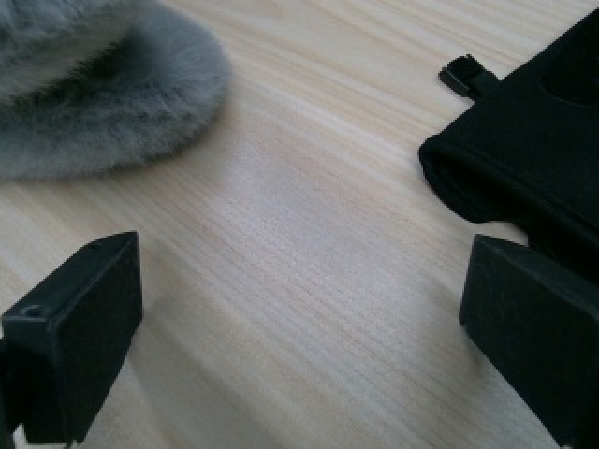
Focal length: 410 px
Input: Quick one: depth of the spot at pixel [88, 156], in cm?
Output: 11.5 centimetres from the camera.
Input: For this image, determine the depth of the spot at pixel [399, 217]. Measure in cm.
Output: 12.0 centimetres or so.
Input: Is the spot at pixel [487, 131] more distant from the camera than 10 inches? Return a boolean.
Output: False
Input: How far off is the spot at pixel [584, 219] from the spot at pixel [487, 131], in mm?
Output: About 34 millimetres apart.
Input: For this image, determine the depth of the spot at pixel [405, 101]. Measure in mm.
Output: Roughly 143 millimetres from the viewpoint.
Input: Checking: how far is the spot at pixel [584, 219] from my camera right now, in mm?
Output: 102 millimetres.
